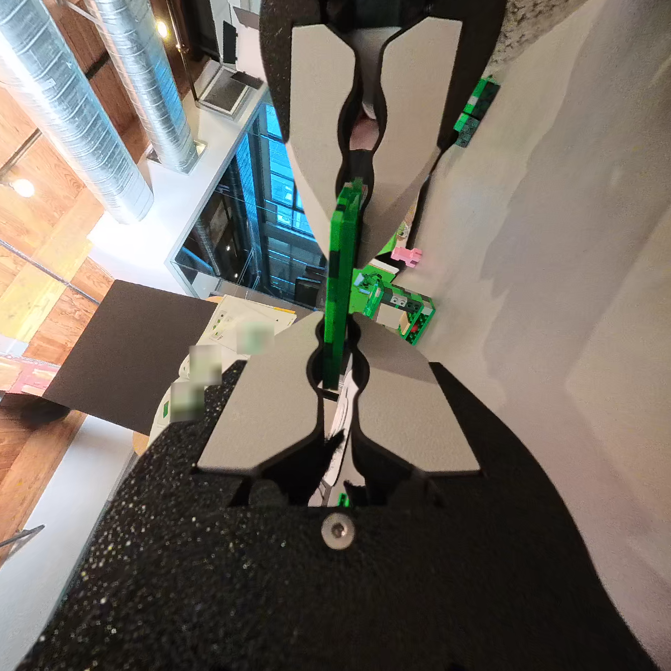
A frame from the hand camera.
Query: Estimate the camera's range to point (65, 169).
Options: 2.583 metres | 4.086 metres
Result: 2.583 metres
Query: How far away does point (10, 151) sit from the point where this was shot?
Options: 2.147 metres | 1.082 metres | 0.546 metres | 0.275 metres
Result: 2.147 metres
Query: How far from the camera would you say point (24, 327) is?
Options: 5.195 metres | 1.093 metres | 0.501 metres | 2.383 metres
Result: 2.383 metres
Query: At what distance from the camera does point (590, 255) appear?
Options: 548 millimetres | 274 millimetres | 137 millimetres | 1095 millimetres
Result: 137 millimetres
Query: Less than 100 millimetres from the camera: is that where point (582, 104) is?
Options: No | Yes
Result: No
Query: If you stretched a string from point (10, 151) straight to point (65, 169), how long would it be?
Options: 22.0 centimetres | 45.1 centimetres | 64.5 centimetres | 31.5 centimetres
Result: 45.1 centimetres
